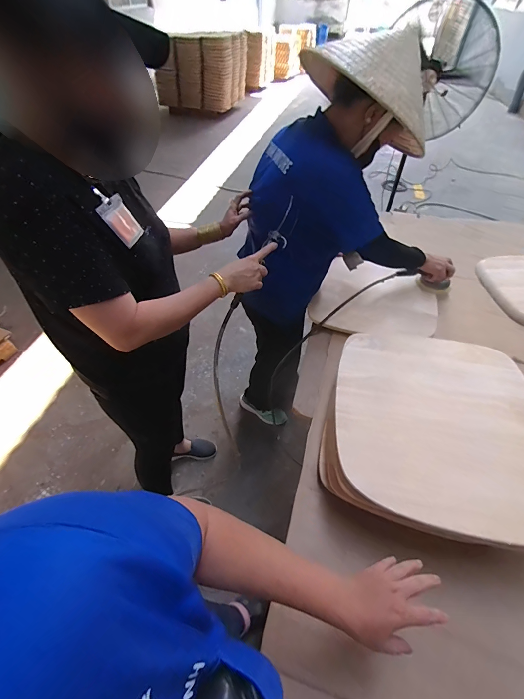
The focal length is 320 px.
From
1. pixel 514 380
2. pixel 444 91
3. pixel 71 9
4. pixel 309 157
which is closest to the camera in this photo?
pixel 71 9

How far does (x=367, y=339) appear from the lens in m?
0.810

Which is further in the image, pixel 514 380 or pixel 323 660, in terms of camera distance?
pixel 514 380

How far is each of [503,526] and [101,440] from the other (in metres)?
1.690

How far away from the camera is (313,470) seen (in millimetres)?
727

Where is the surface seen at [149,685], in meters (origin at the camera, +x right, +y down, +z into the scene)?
(-0.056, 0.168, 0.161)

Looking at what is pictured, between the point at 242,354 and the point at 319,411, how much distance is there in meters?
1.185

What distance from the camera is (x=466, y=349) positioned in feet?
2.538

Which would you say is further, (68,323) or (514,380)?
(514,380)

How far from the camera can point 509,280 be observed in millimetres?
1158

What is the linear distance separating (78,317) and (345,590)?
1.968 feet

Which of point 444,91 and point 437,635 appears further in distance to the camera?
point 444,91

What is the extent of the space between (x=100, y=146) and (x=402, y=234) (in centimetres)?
124.9

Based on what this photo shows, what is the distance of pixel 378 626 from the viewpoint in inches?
15.73

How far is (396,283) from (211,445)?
1084 mm

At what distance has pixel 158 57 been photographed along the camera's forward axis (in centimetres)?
50.5

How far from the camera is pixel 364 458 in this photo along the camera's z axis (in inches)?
24.11

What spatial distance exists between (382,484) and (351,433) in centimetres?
10.4

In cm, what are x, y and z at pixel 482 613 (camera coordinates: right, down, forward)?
(39.2, 46.9, 57.3)

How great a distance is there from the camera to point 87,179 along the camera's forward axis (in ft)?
1.902

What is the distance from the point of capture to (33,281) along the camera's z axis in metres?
0.565

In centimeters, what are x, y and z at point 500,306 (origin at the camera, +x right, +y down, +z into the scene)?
(82.0, -14.7, 110.4)

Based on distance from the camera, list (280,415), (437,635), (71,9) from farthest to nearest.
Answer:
(280,415) → (437,635) → (71,9)
